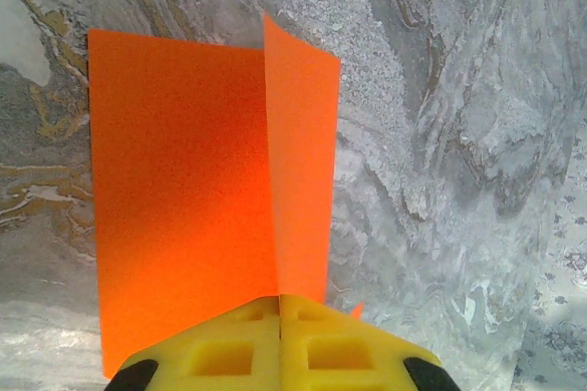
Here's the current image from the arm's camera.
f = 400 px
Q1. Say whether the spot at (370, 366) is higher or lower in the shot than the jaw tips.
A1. Lower

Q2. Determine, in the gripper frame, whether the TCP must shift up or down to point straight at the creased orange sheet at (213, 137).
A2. Up

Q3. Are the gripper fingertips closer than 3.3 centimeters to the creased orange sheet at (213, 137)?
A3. Nope

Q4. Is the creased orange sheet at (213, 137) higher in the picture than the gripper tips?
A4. Yep

